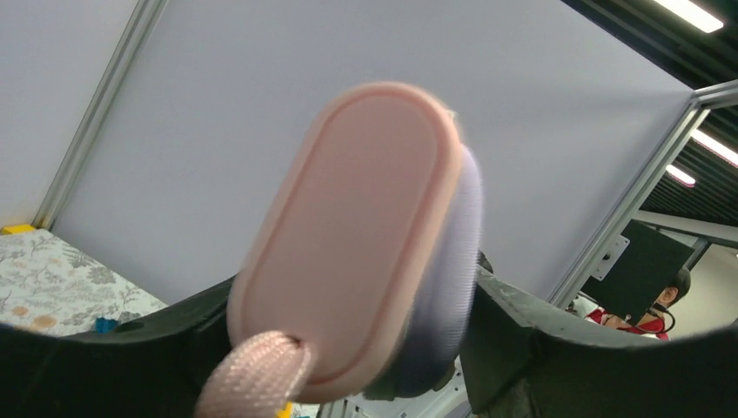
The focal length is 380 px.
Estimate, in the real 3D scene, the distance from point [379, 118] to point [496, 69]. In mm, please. Just about 758 mm.
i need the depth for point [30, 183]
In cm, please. Estimated at 74.9 cm.
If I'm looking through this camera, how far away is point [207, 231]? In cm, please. Estimated at 81.1 cm.
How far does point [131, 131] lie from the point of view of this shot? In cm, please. Roughly 79.5 cm.
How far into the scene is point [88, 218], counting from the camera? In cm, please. Point [88, 218] sits about 82.0 cm away.
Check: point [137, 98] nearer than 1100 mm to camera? Yes
